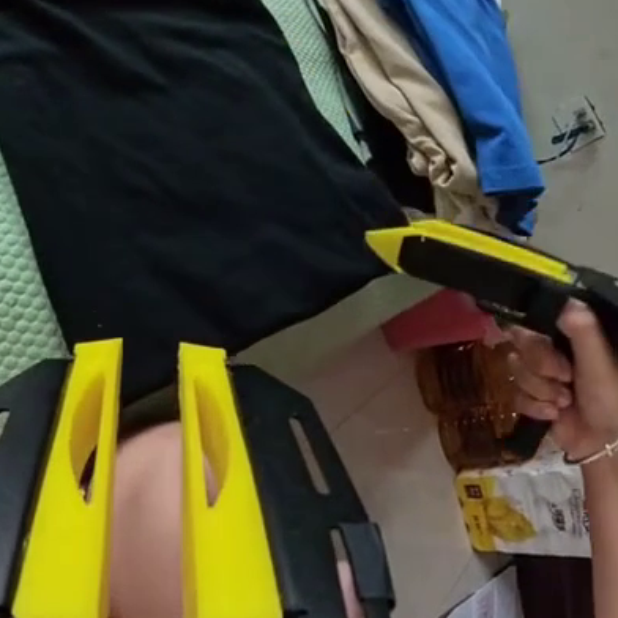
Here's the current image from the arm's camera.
- pixel (361, 96) distance to camera: 47 centimeters.
- pixel (33, 275) distance to camera: 22 centimeters.
- pixel (101, 128) distance to camera: 25 centimeters.
- pixel (0, 282) distance to camera: 20 centimeters.
- pixel (331, 26) distance to camera: 48 centimeters.
- pixel (16, 287) distance to camera: 21 centimeters.
